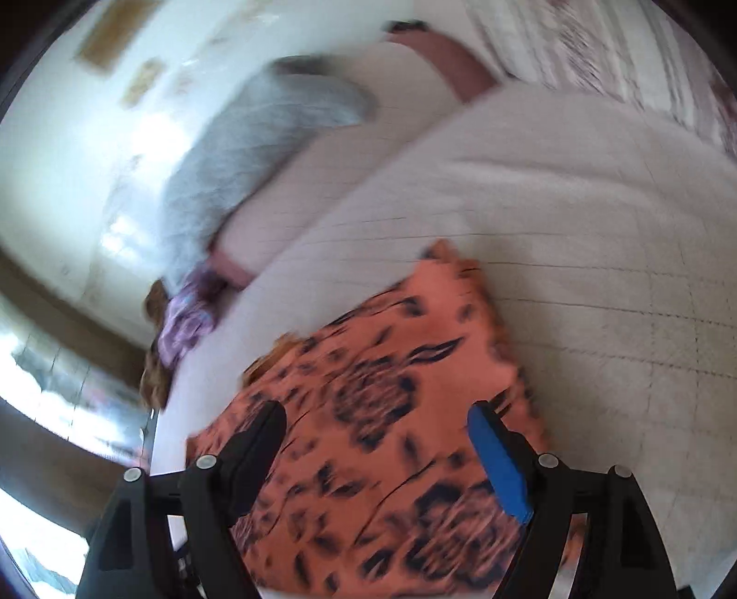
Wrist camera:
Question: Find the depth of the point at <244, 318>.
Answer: About 54.0 centimeters

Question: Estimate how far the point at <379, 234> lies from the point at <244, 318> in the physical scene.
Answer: About 33.8 centimeters

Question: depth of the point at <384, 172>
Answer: About 48.8 centimeters

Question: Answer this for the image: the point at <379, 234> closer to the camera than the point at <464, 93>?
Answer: Yes

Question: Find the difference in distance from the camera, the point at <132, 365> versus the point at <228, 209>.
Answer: About 45.3 centimeters

